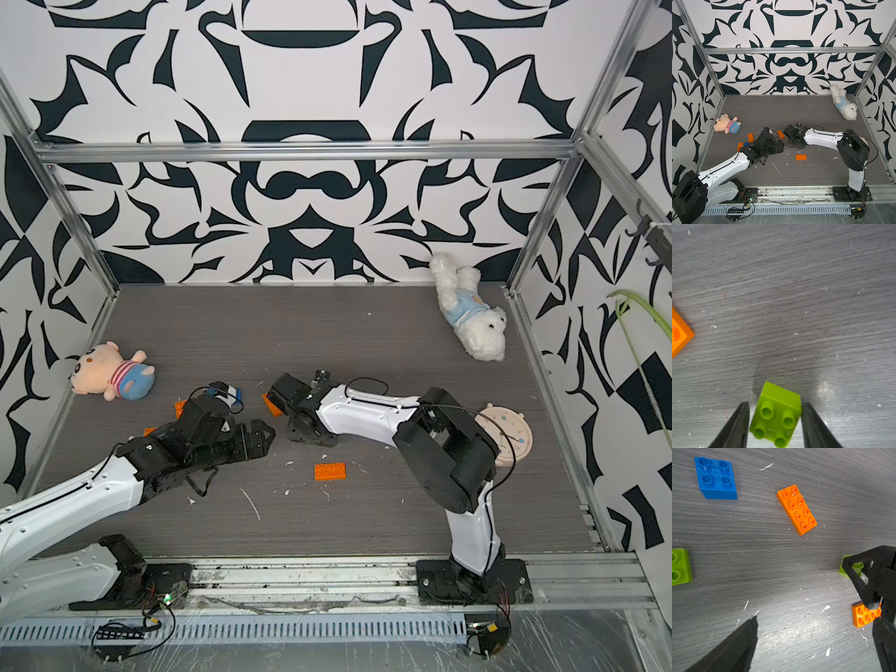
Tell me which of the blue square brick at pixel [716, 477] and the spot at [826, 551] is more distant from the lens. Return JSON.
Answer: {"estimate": "spot at [826, 551]"}
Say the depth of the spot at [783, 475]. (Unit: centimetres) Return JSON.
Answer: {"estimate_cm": 18.9}
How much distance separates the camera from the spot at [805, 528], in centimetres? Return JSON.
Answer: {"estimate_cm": 17.7}
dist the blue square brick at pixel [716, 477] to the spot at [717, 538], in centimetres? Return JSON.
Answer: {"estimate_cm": 6.0}
